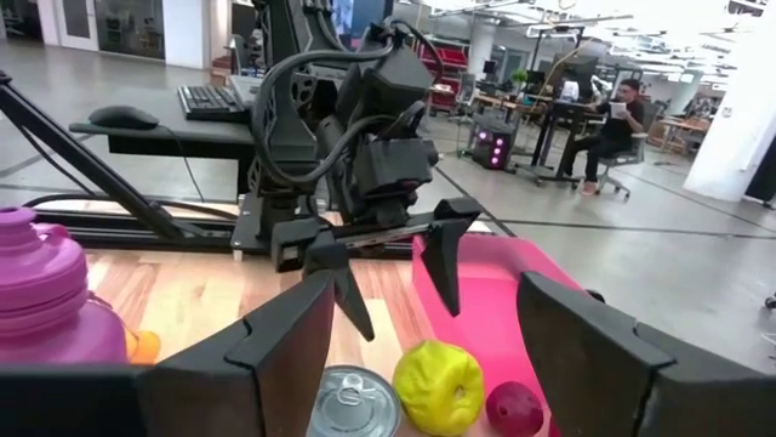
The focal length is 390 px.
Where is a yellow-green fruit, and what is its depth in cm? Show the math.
Pixel: (438, 374)
Opposite edges: (395, 389), (483, 389)
Span in the image = 483 - 395 = 88 px
True span ~ 7.1 cm
Depth = focal length * true span / span in the image = 390 * 7.1 / 88 = 31.5 cm
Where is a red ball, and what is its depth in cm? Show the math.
Pixel: (513, 406)
Opposite edges: (486, 409), (541, 409)
Span in the image = 541 - 486 = 55 px
True span ~ 4.4 cm
Depth = focal length * true span / span in the image = 390 * 4.4 / 55 = 31.2 cm
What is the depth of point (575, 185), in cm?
472.7
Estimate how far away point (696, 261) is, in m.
3.087
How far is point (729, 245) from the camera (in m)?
3.578
